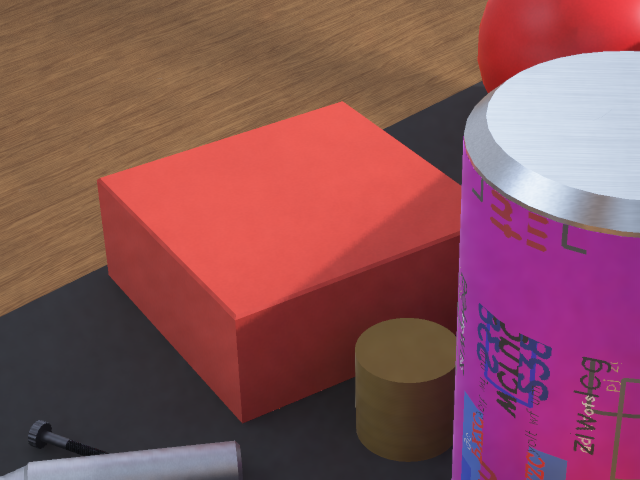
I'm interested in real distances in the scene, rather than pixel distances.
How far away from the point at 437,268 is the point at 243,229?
0.179 feet

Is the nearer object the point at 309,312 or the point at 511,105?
the point at 511,105

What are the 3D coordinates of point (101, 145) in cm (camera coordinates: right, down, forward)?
(-32.2, -13.9, 212.7)

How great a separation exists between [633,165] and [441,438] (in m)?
0.14

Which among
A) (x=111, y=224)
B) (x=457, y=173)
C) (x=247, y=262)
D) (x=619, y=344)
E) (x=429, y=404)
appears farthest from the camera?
(x=457, y=173)

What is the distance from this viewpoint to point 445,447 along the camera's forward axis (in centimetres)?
37.4

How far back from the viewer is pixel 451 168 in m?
0.49

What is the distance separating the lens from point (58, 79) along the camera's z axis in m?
2.31

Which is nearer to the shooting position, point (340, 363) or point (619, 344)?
point (619, 344)

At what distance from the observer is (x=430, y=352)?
367 millimetres

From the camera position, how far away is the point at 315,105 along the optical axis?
2215mm

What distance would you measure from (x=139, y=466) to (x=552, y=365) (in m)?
0.13

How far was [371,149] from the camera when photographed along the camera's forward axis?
1.428 feet

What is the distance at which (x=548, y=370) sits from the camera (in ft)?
0.87

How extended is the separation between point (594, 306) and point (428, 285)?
0.15 m

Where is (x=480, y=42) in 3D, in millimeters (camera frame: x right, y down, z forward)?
(55, -67, 491)

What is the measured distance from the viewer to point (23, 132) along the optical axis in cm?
216.6

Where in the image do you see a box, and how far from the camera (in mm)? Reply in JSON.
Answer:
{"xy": [284, 251], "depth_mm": 390}
